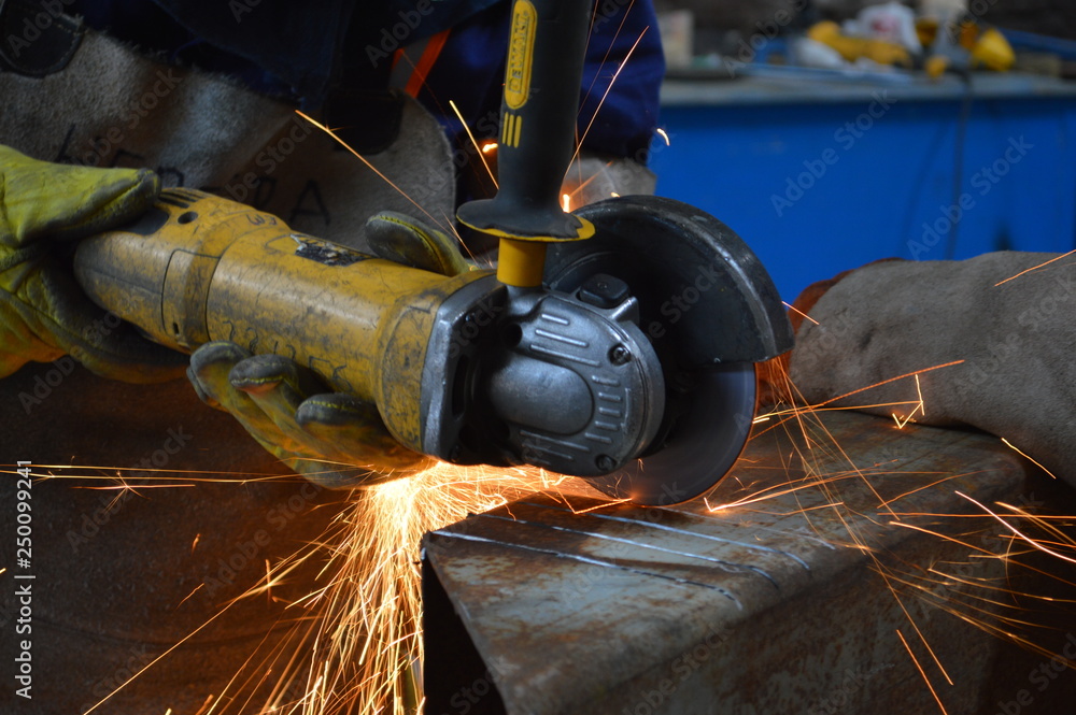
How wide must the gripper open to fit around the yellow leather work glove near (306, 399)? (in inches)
4.8 inches
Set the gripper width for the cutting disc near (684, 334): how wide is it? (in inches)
5.0 inches
